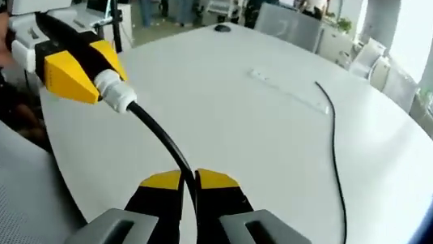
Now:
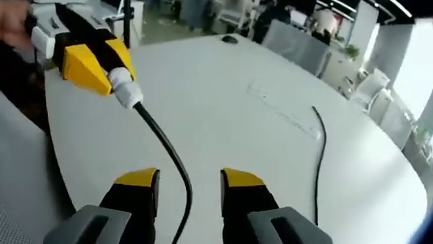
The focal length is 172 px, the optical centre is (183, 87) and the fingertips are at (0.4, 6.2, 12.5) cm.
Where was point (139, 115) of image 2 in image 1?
[135, 115]
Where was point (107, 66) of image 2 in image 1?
[92, 70]
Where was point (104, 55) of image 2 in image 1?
[89, 59]
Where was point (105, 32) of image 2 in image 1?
[89, 34]
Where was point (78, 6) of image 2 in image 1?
[59, 12]
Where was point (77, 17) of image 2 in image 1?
[58, 23]
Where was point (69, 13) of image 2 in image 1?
[49, 20]
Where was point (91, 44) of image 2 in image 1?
[74, 50]
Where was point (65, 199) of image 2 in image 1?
[76, 213]
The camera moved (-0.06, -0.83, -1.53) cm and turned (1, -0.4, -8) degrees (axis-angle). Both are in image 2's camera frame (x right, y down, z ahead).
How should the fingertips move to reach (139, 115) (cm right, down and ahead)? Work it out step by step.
In image 1: (135, 115)
Lens distortion: small
Corrected for the turn = (135, 115) rotated by (-1, 0.4, 8) degrees = (133, 111)
Parallax in x = 133 - 139 = -6 px, too small to triangulate
Depth ≈ 11.3 cm
Right of the camera = (x - centre x) × depth / focal length = (139 - 183) × 11.3 / 172 = -2.9 cm
Down from the camera = (y - centre y) × depth / focal length = (115 - 87) × 11.3 / 172 = 1.8 cm
From the fingertips = (right, down, depth) - fingertips = (-2.9, 1.8, 11.3) - (0.4, 6.2, 12.5) = (-3.3, -4.4, -1.2) cm
Between the fingers? no
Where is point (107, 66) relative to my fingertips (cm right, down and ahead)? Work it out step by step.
In image 1: (92, 70)
Lens distortion: too large to triangulate
Depth ≈ 14.5 cm
Right of the camera ≈ -7.0 cm
Down from the camera ≈ -1.9 cm
From the fingertips = (right, down, depth) - fingertips = (-7.0, -1.9, 14.5) - (0.4, 6.2, 12.5) = (-7.4, -8.1, 2.0) cm
Between the fingers? no
